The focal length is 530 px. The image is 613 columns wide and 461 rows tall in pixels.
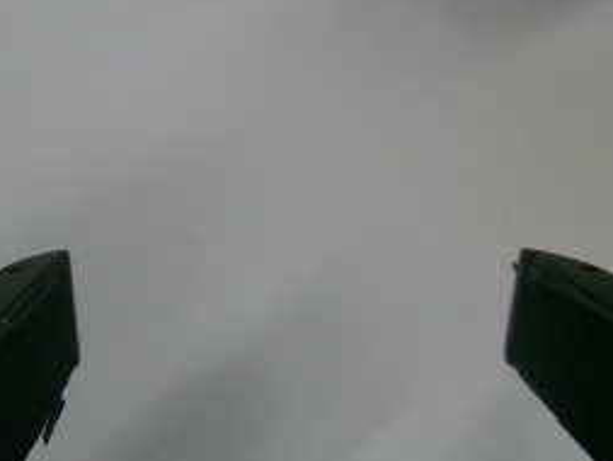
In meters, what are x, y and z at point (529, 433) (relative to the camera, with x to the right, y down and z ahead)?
(0.062, 0.057, 0.156)

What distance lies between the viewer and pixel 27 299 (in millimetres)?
73

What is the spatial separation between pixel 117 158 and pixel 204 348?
84 millimetres

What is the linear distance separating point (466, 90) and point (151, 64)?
0.142 meters

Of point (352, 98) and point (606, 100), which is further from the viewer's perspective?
point (606, 100)

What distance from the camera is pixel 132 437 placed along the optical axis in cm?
13.4

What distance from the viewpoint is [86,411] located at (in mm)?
136

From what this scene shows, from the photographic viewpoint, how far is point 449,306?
0.177 m

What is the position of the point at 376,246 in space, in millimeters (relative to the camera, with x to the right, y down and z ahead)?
(24, 6, 187)

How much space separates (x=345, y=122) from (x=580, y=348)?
15.6 cm

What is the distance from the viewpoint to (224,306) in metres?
0.162

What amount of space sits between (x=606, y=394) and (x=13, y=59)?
0.240 meters

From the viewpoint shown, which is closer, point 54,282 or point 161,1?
point 54,282

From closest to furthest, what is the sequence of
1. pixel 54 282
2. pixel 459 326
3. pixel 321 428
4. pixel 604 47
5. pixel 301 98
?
pixel 54 282 < pixel 321 428 < pixel 459 326 < pixel 301 98 < pixel 604 47

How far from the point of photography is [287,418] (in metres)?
0.145

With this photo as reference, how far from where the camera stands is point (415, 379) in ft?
0.523

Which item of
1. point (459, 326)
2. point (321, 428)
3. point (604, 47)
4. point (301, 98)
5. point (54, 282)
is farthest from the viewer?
point (604, 47)

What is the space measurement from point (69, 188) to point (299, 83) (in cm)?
11.0

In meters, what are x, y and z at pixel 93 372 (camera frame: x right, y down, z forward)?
(-0.061, 0.041, 0.142)

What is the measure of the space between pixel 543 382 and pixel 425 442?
0.223 feet

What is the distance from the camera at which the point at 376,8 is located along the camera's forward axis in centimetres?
28.2

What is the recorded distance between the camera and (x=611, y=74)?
10.78 inches

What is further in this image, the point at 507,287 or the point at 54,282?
the point at 507,287
